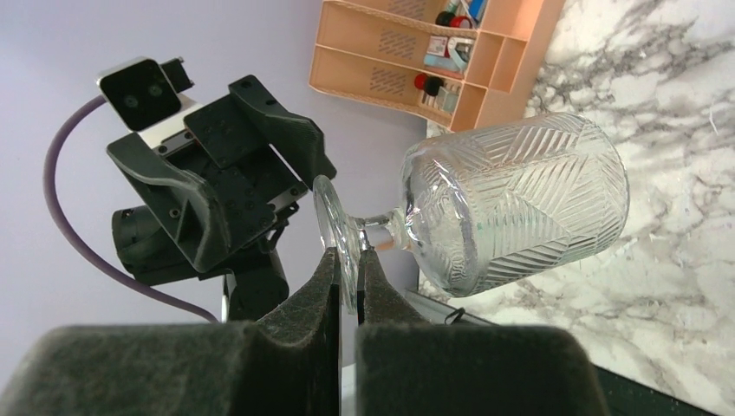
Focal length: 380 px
How far away does pixel <341, 247> sit from the point where this was shot (inches)? Roughly is fine. 6 inches
need distance pixel <214, 294> to pixel <380, 43>
[inches] Roughly is fine. 24 inches
What distance is pixel <380, 43> from the camera at (inches)? Roughly is fine. 31 inches
Guess how far pixel <535, 42> is from the lens. [inches] Roughly is fine. 22 inches
I'd like the distance from the camera to pixel <214, 294>. [inches] Roughly is fine. 28 inches
camera to pixel <703, 173> distance pls
[inches] Roughly is fine. 16 inches
Tell which is farther away: pixel <297, 111> or pixel <547, 192>. Pixel <297, 111>
Between pixel <341, 247> and pixel <535, 42>, how far is it (inches)? Roughly is fine. 22 inches
